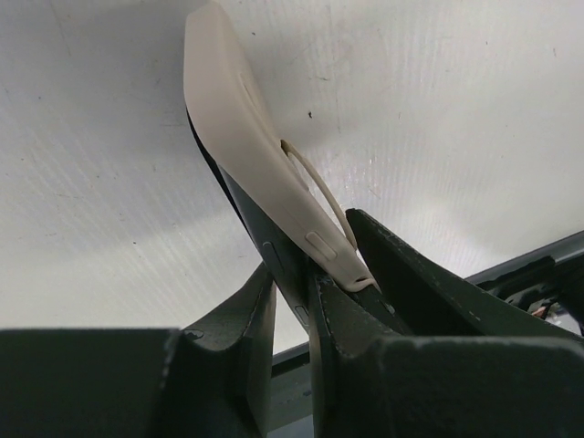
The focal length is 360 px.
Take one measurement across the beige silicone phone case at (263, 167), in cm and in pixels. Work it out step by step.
True size ≈ 8.2 cm
Opposite edges: (185, 27), (316, 262)
Size in pixels = √((316 - 185)² + (262 - 27)²) = 269 px
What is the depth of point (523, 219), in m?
0.254
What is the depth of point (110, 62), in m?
0.121
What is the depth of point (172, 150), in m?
0.151
